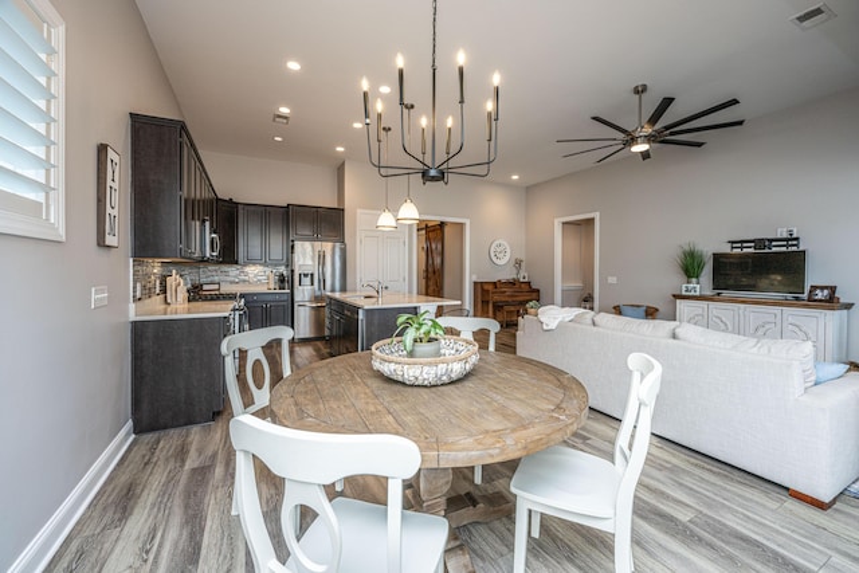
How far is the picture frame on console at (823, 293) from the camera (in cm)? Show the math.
Opposite edges: (807, 294), (836, 295)
Actual size ≈ 31.3 cm
Size in pixels = sqrt((836 - 807)^2 + (295 - 294)^2) = 29 px
Focal length ≈ 370 px
Depth = focal length * actual size / size in pixels = 370 * 31.3 / 29 = 399.3 cm
